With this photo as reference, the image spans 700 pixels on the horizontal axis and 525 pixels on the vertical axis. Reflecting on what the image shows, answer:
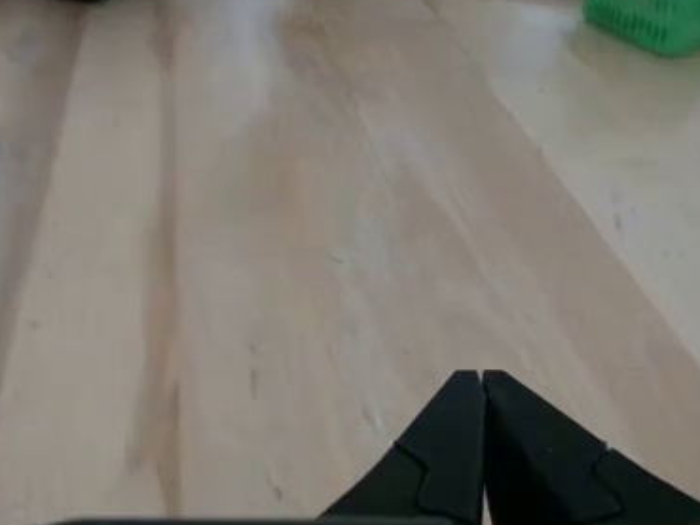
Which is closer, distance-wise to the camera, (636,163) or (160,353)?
(160,353)

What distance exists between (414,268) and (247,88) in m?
0.157

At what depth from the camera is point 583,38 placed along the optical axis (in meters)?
0.487

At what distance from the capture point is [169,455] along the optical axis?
0.572ft

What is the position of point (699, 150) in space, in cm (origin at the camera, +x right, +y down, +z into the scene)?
(21.5, -7.0, 36.5)

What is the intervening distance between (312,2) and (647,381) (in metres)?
0.359

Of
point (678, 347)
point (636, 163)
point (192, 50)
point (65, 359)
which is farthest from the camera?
point (192, 50)

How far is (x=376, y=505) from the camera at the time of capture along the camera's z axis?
6.1cm

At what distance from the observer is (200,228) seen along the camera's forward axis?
250mm

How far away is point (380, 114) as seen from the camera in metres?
0.342

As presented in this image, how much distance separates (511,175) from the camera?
31.1cm

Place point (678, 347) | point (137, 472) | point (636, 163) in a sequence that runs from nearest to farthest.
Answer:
1. point (137, 472)
2. point (678, 347)
3. point (636, 163)

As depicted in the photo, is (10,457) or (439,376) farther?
(439,376)

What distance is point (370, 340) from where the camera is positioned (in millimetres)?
215

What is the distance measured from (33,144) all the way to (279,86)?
128mm

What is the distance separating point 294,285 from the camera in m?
0.231

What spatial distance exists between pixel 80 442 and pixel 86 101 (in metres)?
0.191

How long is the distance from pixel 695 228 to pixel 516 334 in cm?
14.0

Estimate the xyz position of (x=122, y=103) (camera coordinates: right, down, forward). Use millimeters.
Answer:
(-107, -76, 314)

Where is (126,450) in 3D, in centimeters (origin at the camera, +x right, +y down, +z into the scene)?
(-6.0, 5.1, 17.4)

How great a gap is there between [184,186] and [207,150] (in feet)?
0.098

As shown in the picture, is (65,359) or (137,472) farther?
(65,359)

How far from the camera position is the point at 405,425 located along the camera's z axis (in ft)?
0.622
